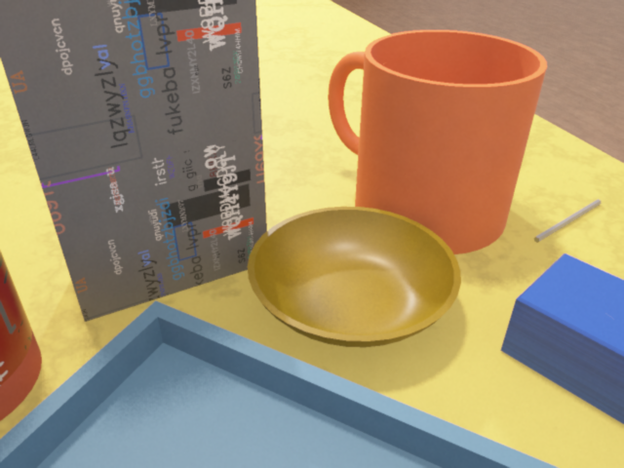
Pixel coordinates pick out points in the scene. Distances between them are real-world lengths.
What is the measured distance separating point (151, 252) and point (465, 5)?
402.9cm

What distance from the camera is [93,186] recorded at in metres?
0.217

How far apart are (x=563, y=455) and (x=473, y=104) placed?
0.145 meters

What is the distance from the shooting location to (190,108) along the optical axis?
220 mm

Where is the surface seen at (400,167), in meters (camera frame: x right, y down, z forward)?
(0.043, -0.033, 0.271)

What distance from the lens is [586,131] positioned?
214.1cm

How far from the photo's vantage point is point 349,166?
0.371m

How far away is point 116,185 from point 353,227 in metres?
0.120

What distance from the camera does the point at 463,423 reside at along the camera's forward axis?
0.207m

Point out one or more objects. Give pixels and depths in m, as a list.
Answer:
- mug (441, 129): 0.252 m
- bowl (354, 276): 0.271 m

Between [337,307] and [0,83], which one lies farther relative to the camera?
[0,83]

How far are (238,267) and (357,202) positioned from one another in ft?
0.273

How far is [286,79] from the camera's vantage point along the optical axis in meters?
0.505

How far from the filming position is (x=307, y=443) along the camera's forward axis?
19.7 cm

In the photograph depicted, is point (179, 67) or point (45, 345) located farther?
point (45, 345)

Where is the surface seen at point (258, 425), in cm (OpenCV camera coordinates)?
(-2.0, 7.0, 20.2)

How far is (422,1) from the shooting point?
386.1 cm

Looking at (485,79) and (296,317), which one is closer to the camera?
(296,317)
